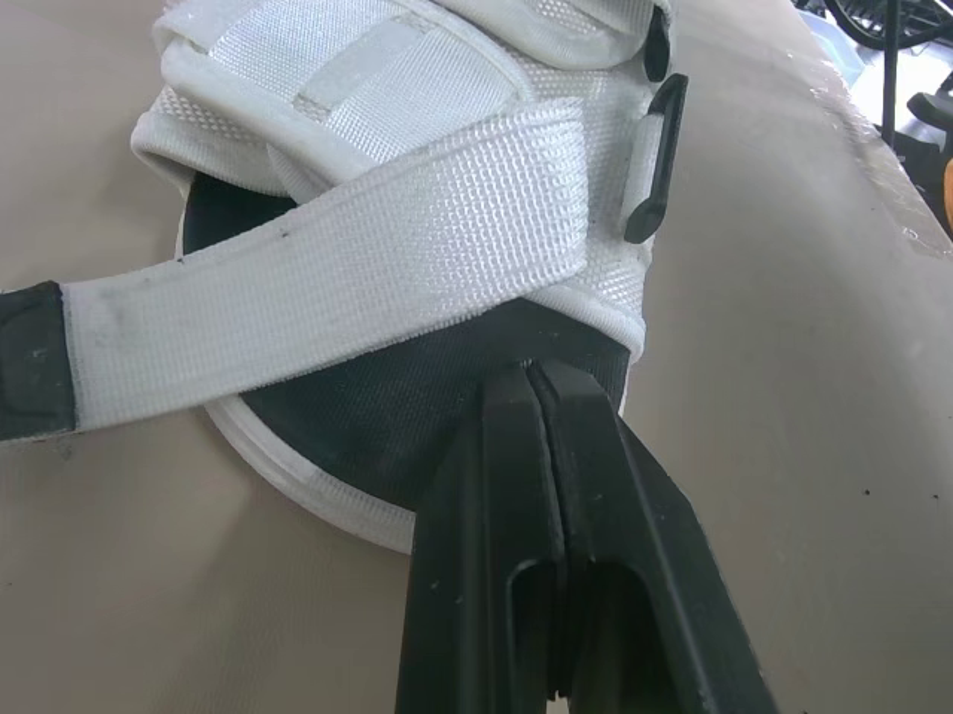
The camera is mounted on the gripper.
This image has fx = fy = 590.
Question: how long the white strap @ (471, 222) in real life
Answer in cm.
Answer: 8.5 centimeters

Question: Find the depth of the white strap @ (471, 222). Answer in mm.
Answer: 85 millimeters

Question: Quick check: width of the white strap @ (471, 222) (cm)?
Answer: 2.4 centimeters

